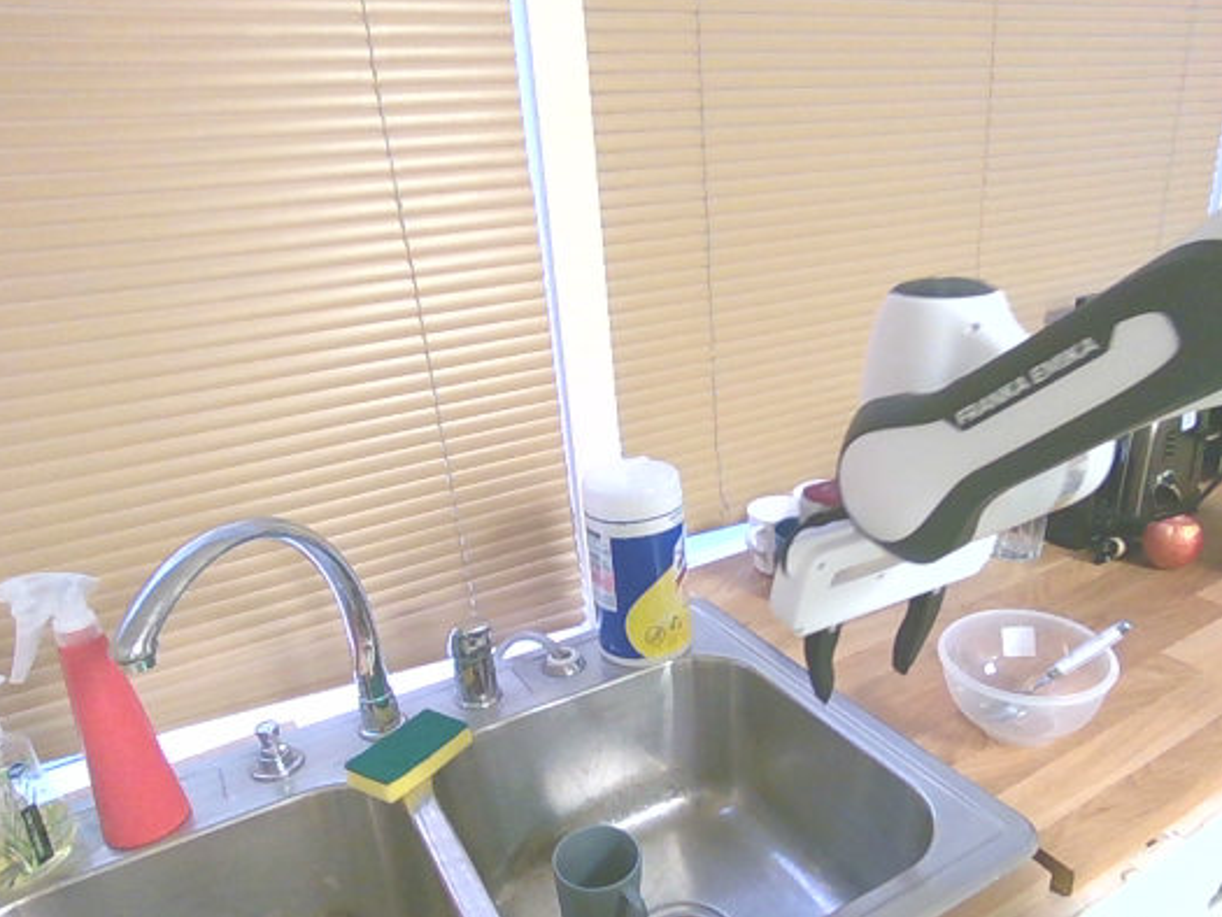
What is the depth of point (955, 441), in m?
0.48
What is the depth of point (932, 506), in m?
0.50
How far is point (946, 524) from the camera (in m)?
0.51
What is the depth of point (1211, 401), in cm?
40.6
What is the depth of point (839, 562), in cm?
67.1
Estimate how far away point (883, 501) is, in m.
0.52
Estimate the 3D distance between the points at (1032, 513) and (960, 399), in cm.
11.3
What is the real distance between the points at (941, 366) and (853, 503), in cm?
12.2
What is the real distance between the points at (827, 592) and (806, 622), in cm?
2.8
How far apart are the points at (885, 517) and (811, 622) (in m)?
0.18
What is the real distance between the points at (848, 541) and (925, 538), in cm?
15.1
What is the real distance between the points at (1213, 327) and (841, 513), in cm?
31.3
